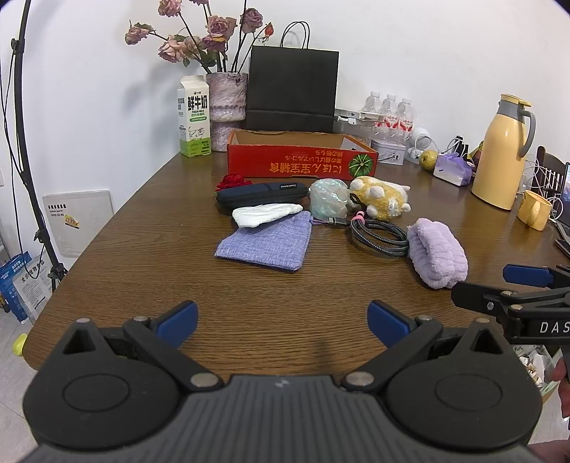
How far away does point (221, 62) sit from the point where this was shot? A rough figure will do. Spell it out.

sixty centimetres

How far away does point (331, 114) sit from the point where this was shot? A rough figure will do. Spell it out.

seventy centimetres

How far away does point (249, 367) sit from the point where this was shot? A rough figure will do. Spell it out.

eighteen centimetres

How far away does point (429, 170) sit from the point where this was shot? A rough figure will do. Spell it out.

seventy-four centimetres

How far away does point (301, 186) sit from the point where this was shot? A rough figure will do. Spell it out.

forty-one centimetres

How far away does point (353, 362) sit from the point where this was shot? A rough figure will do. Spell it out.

nineteen centimetres

